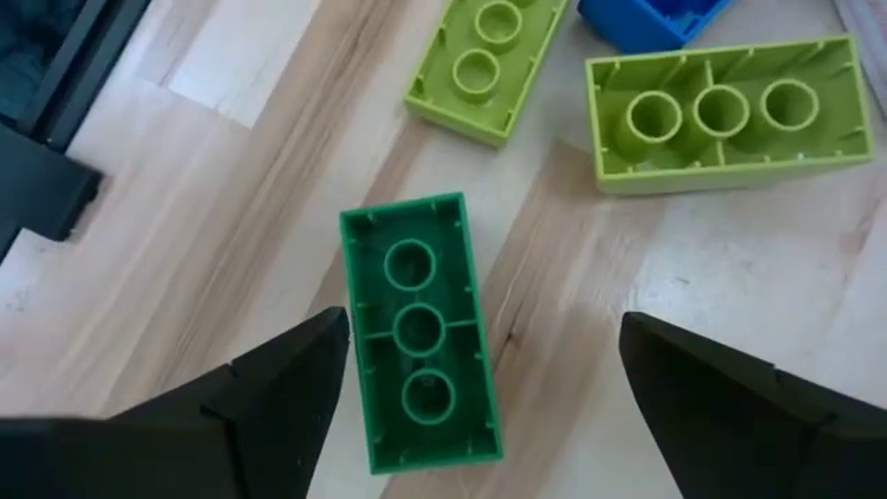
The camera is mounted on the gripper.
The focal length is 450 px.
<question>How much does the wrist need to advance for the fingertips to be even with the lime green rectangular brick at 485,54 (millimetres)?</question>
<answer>41 millimetres</answer>
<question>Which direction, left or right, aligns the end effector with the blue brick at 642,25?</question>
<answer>right</answer>
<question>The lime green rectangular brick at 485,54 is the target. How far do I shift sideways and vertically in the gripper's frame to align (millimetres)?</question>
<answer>right 1 millimetre, up 63 millimetres</answer>
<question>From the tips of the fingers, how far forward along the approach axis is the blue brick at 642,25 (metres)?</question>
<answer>0.036 metres</answer>
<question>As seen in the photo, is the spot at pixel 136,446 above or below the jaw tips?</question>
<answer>below</answer>
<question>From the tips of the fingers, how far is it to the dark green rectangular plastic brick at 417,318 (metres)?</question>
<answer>0.018 metres</answer>
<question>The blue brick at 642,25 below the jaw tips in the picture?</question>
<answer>no</answer>
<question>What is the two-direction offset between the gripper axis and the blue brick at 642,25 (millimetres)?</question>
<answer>right 41 millimetres and up 70 millimetres</answer>
